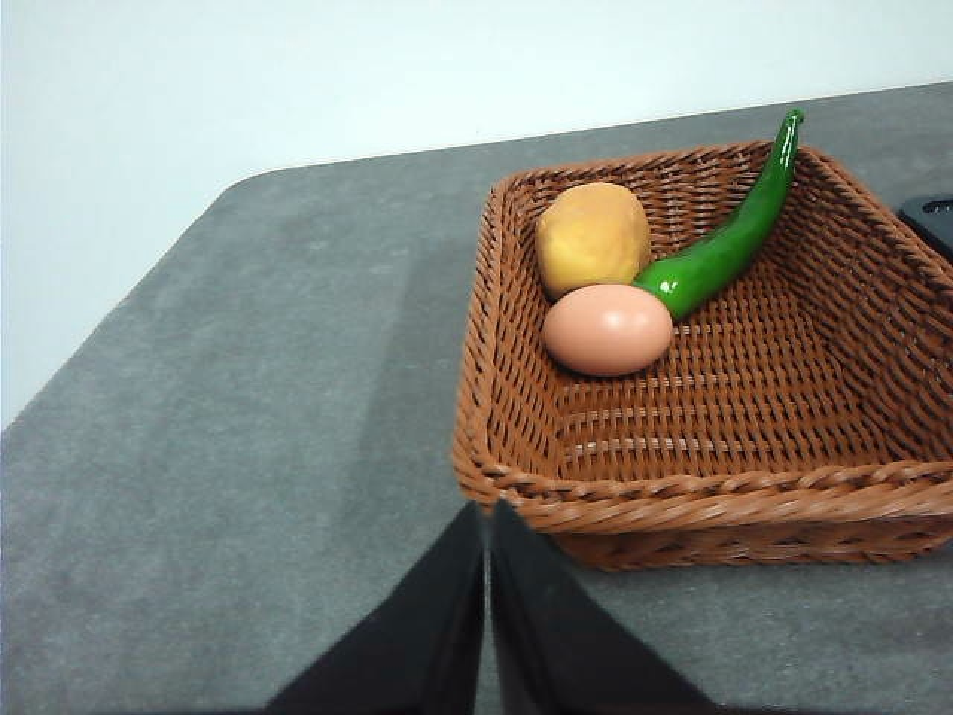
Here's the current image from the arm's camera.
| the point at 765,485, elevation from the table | 6.1 centimetres |
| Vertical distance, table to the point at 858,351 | 2.2 centimetres |
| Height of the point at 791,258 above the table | 2.1 centimetres |
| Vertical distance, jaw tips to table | 11.4 centimetres |
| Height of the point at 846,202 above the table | 6.0 centimetres |
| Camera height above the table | 20.8 centimetres |
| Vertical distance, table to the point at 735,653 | 0.0 centimetres |
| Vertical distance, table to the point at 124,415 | 0.0 centimetres |
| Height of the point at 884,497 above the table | 6.1 centimetres |
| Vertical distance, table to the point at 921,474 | 6.2 centimetres |
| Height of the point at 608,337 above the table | 4.1 centimetres |
